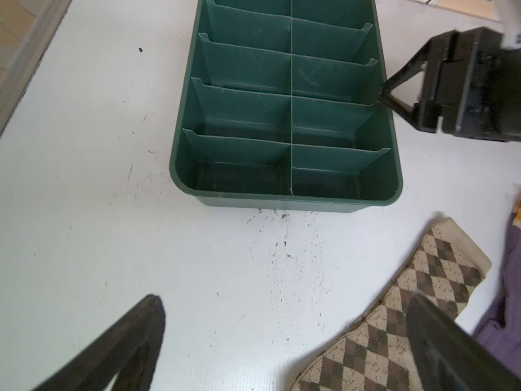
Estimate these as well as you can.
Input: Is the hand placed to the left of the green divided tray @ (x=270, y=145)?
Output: no
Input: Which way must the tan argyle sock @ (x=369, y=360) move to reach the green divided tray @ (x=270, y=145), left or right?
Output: left
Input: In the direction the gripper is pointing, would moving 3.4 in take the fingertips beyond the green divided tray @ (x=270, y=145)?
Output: no
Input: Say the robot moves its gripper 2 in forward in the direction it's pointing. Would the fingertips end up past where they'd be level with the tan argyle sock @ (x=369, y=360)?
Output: no
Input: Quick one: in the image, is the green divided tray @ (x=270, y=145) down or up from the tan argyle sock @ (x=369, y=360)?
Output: up
